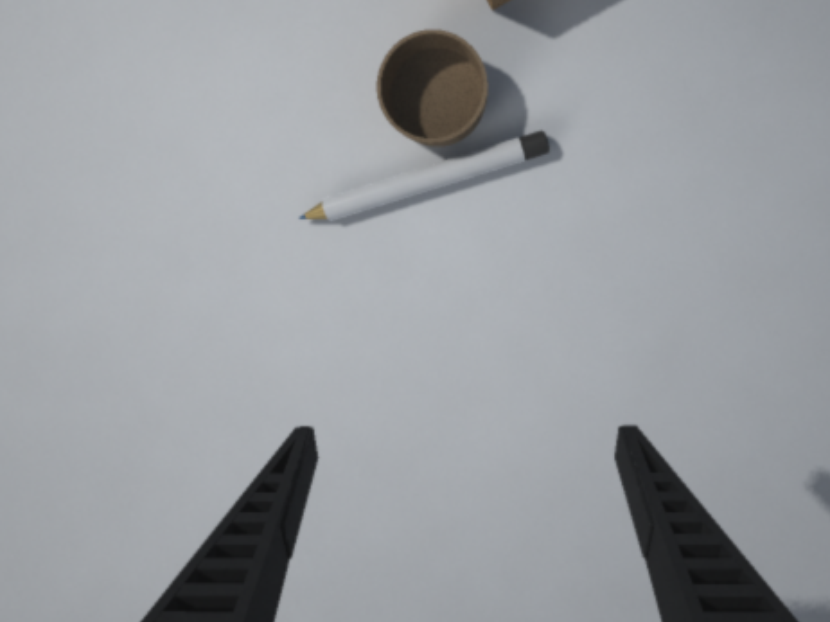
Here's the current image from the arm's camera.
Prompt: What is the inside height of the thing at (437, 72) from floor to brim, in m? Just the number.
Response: 0.02

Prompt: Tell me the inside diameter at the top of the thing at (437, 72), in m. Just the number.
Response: 0.04

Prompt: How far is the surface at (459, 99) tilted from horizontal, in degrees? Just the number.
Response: 0

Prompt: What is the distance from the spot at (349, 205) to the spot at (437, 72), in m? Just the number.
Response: 0.07

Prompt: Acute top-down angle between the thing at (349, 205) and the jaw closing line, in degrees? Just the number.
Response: 16

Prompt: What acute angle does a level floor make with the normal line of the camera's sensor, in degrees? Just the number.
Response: 78

